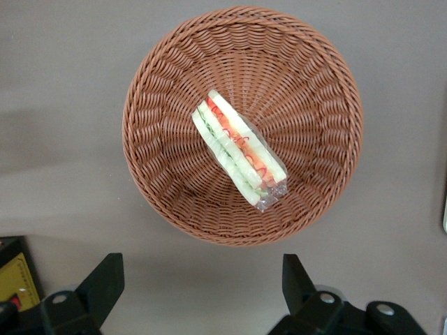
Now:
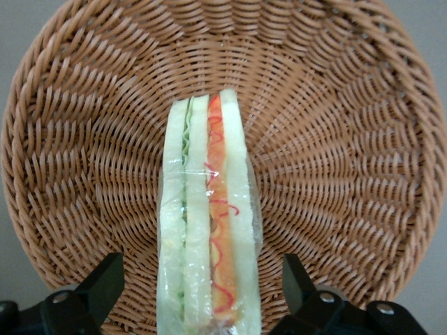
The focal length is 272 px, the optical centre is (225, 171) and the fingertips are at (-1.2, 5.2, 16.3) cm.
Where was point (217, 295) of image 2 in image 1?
[259, 172]
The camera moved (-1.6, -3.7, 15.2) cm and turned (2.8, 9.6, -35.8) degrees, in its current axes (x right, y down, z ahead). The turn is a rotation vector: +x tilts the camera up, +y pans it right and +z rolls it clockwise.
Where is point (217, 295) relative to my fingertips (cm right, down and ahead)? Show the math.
In image 1: (259, 172)
Lens distortion: small
Corrected for the turn = (259, 172) rotated by (-2.8, -9.6, 35.8) degrees = (205, 190)
Disparity in y = 190 - 295 = -105 px
Pixels from centre = 190 - 171 = 19 px
Depth = (focal length * move down - pixels from centre * move ahead) / disparity = (272 * (-3.7) - 19 * 15.2) / (-105) = (-1006.4 - 288.8) / (-105) = -1295.2 / (-105) = 12.3 cm
Right of the camera = (x - centre x) * depth / focal length = (217 - 225) * 12.3 / 272 = -0.4 cm
Down from the camera = (y - centre y) * depth / focal length = (295 - 171) * 12.3 / 272 = 5.6 cm
Offset = (right, down, depth) - fingertips = (-0.4, 5.6, 12.3) - (-1.2, 5.2, 16.3) = (0.8, 0.4, -4.0) cm
Is that point where the fingertips would close? maybe
